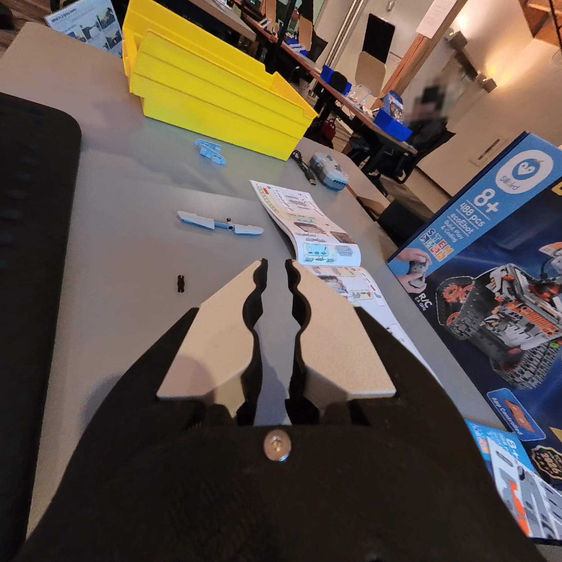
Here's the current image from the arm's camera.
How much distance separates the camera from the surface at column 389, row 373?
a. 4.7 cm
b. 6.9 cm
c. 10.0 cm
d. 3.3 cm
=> b
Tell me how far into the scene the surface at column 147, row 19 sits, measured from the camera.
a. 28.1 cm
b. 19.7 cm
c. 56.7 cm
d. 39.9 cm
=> d
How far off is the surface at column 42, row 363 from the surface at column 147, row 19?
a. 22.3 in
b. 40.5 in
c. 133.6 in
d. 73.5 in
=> a
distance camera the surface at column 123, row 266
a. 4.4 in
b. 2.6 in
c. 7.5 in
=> c
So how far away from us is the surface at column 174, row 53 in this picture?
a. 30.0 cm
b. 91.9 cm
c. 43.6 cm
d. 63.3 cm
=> a
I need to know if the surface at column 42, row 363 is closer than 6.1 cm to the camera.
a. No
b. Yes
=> a
